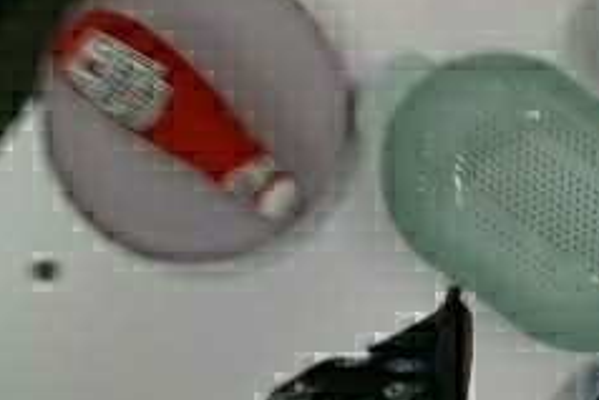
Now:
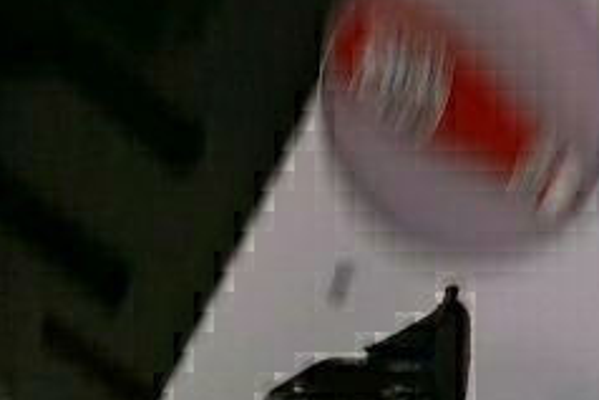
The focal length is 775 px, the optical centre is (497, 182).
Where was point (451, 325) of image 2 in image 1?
on the gripper
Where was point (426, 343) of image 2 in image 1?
on the gripper
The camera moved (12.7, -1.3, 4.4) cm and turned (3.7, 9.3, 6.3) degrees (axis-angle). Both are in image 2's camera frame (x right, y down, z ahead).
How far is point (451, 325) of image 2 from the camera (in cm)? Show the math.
Same point in image 1: it moves with the camera, so can't triangulate
Depth by eye ≈ 14.0 cm
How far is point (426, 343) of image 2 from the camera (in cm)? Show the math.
Same point in image 1: it moves with the camera, so can't triangulate
Depth by eye ≈ 13.2 cm
